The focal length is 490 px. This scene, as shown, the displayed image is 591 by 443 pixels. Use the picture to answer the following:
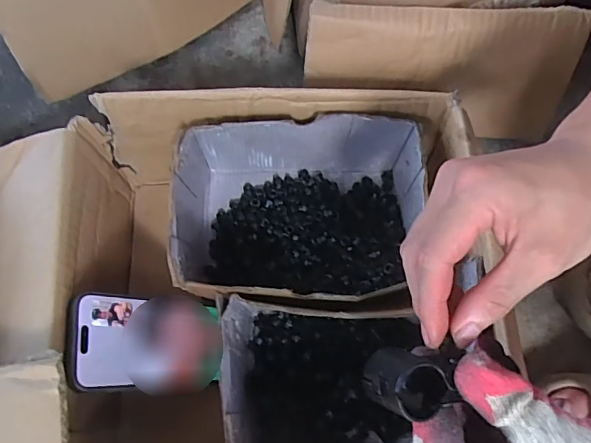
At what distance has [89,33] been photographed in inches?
20.47

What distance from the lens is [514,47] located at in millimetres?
456

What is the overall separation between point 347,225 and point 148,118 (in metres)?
0.208

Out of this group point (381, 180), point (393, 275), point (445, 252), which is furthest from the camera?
point (381, 180)

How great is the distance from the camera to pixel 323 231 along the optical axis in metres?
0.475

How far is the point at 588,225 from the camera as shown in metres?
0.247

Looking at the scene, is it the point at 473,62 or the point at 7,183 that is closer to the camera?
the point at 7,183

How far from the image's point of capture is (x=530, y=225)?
245 millimetres

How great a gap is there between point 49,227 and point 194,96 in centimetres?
15.6

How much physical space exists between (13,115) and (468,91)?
498mm

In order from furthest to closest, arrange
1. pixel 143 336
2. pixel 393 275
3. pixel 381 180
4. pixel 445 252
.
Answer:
pixel 381 180
pixel 393 275
pixel 143 336
pixel 445 252

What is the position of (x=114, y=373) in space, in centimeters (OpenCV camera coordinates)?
(-13.4, 11.2, 36.5)

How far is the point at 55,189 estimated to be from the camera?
378mm

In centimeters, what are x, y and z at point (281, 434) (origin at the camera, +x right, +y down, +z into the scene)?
(-1.3, 18.9, 43.8)

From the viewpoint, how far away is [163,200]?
1.698 ft

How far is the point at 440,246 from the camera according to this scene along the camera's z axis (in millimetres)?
245

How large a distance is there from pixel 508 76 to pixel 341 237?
0.225 m

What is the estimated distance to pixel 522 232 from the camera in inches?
9.80

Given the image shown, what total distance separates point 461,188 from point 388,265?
0.671ft

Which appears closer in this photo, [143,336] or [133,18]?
[143,336]

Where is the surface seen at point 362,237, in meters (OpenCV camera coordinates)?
(0.063, 0.015, 0.468)

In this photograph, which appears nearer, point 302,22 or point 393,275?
point 393,275

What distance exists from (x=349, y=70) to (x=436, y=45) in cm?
8.3
